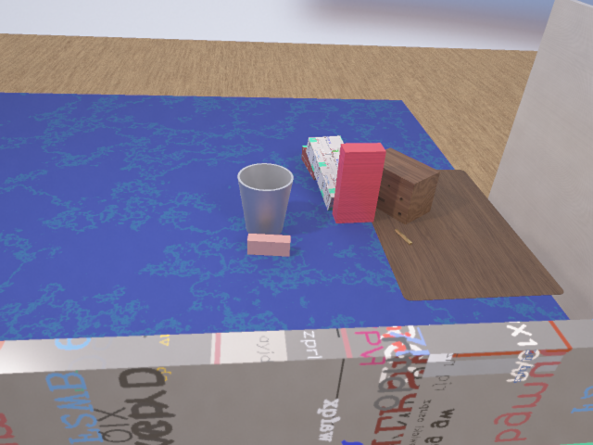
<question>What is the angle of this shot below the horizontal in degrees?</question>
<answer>Approximately 35°</answer>
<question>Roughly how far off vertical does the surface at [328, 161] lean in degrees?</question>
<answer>Approximately 74°</answer>
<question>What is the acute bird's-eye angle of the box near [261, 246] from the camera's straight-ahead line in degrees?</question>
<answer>Approximately 88°</answer>
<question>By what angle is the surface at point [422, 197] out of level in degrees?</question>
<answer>Approximately 90°</answer>
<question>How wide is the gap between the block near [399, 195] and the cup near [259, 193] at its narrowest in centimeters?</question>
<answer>Approximately 15 cm</answer>
